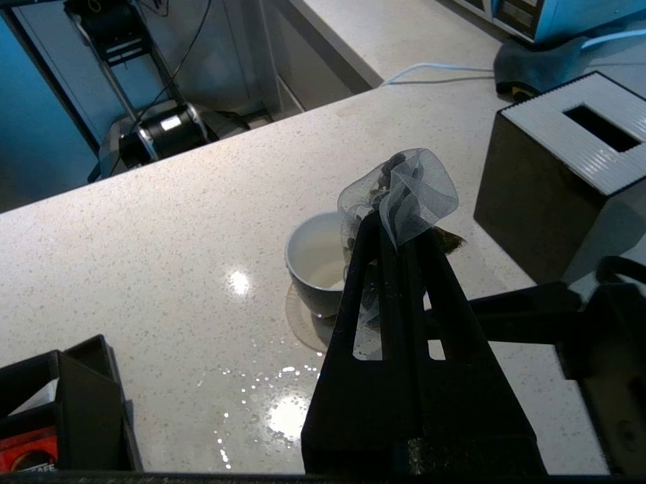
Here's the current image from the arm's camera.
In this picture, how far from the camera is the spot at column 531, row 150?
(1) 10.3 inches
(2) 14.8 inches
Answer: 2
Tell me how far into the scene the spot at column 10, row 218 sits, measured from the camera.
(1) 23.3 inches
(2) 102.4 inches
(3) 48.8 inches
Answer: 1
Compare the spot at column 602, row 209 with the spot at column 223, row 214: which one is closer to the camera?
(1) the spot at column 223, row 214
(2) the spot at column 602, row 209
Answer: 2
Can you measure the spot at column 20, row 347 to the spot at column 256, row 441?
(1) 7.6 inches
(2) 10.7 inches
Answer: 2
Is the spot at column 20, row 347 further away from the camera than the spot at column 256, row 441?
(1) Yes
(2) No
Answer: 1
How far away from the viewer does the spot at column 331, row 278 sit?
(1) 17.1 inches
(2) 9.2 inches
Answer: 1
